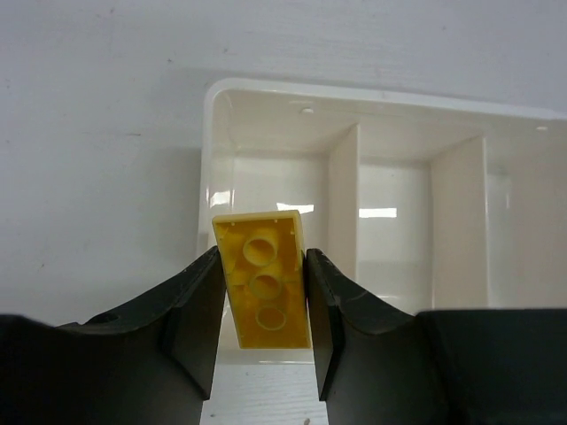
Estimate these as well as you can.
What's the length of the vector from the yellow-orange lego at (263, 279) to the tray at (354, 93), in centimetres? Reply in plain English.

The tray at (354, 93) lies at a distance from the yellow-orange lego at (263, 279) of about 11.4 centimetres.

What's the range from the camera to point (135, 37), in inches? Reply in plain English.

Point (135, 37) appears at a camera distance of 10.5 inches.

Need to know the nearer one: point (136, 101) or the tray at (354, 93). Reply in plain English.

In the depth comparison of point (136, 101) and the tray at (354, 93), the closer one is the tray at (354, 93).

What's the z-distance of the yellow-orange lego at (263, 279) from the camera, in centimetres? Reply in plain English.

The distance from the camera to the yellow-orange lego at (263, 279) is 13.6 centimetres.

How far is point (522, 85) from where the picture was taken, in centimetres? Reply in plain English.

Point (522, 85) is at a depth of 30.8 centimetres.

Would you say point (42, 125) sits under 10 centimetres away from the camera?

nope

